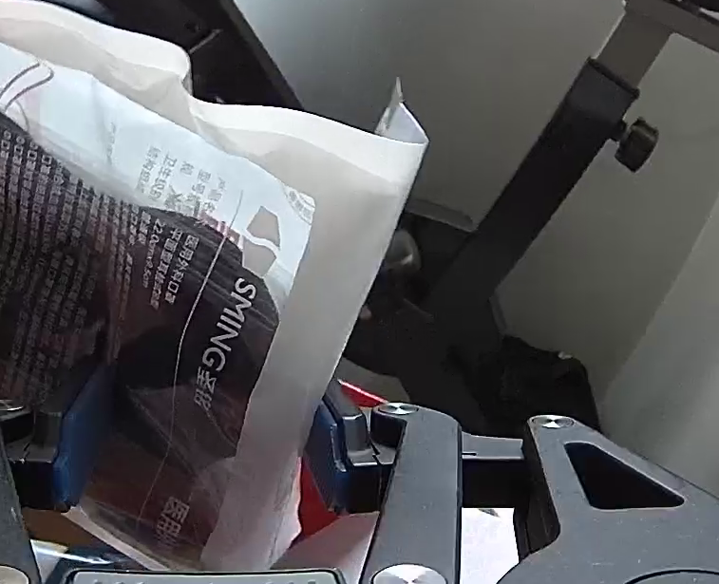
**Question:** What's the range from the camera to point (718, 386)?
**Answer:** 0.689 m

**Question:** At what distance from the camera does point (504, 326) appear?
**Answer:** 1.145 m

**Question:** What distance is there between point (222, 280) and point (186, 264)?
**Answer:** 0.007 m

**Question:** What's the depth to point (222, 280)?
**Answer:** 0.122 m

**Question:** Where along the depth axis is point (2, 297), counting from the camera?
**Answer:** 0.136 m

**Question:** From where the camera stands, is point (186, 264) or point (433, 22) closer?
**Answer:** point (186, 264)

